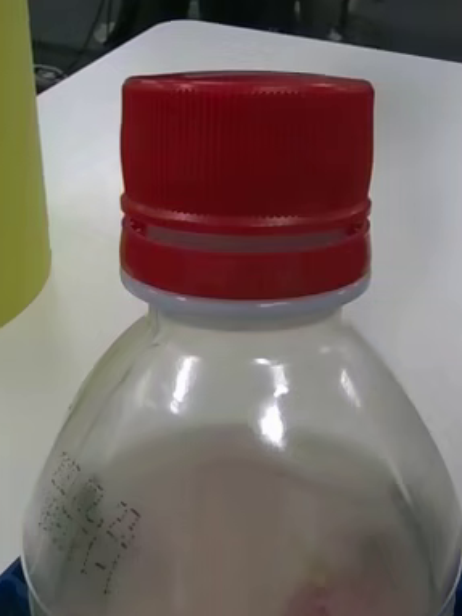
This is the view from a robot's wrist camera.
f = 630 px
1. Estimate how far from the lens the surface at (396, 243) is. Report lengths in mm. Leave out the unit.
436
2. Verify: the surface at (353, 42) has smaller depth from the camera than the surface at (427, 381). Write 1 for yes and 0 for no.
0
3. Which is farther away in this picture, the surface at (393, 328) or the surface at (309, 574)?
surface at (393, 328)
4. distance from camera to the surface at (47, 365)? Report lengths in mm. Leave out the unit.
339
5. is the surface at (189, 49) further away than 2000 mm from cam
Write 1 for yes and 0 for no.
0
6. Work out how far the surface at (396, 243) is from the surface at (427, 381). Report lengths in mm. Leave out the unit.
131
7. How far is the surface at (393, 328) away from the surface at (189, 49)? Report lengths in mm. Leave out the unit.
491
